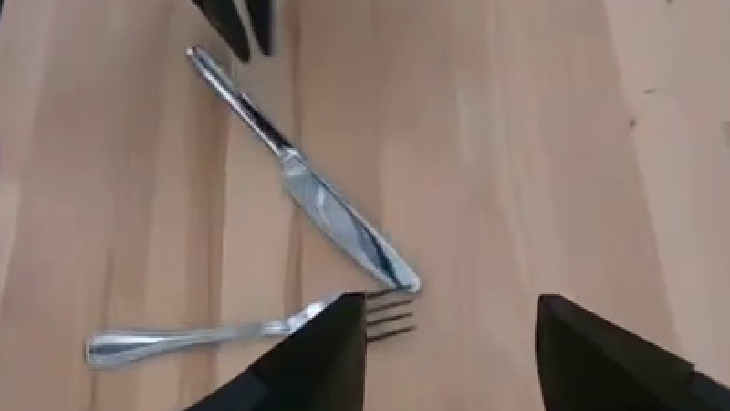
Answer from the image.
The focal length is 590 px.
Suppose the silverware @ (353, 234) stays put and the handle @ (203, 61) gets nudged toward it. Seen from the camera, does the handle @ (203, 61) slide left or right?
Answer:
Right
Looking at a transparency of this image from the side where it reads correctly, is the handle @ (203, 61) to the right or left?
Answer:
Left
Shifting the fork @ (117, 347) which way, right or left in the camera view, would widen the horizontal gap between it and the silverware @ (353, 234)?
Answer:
Left
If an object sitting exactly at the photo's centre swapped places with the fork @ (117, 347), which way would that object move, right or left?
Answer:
Left
